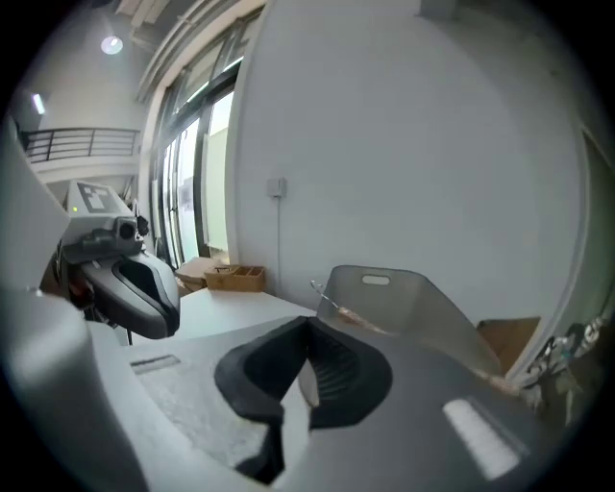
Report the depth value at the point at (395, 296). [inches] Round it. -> 15in
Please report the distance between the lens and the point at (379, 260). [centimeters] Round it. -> 55cm
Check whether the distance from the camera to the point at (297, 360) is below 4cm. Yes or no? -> No
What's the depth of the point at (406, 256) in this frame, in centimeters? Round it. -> 51cm
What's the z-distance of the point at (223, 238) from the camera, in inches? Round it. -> 55in
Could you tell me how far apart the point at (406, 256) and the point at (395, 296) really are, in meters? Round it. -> 0.21m
